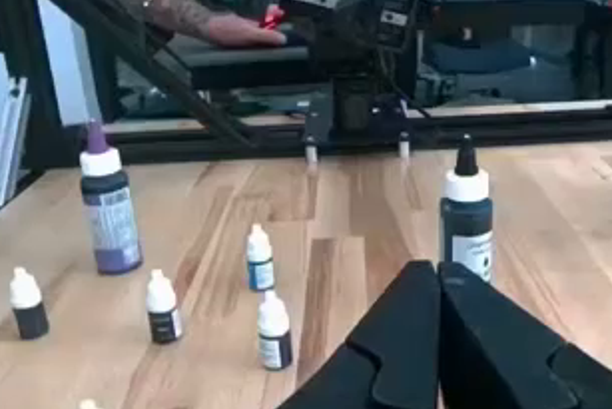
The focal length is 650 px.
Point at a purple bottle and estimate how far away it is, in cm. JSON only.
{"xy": [104, 182], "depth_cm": 48.1}
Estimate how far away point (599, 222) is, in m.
0.549
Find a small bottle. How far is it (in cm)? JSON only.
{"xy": [274, 316], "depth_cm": 37.8}
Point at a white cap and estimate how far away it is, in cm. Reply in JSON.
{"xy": [24, 292], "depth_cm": 41.7}
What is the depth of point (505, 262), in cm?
49.1
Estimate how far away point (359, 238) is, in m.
0.539
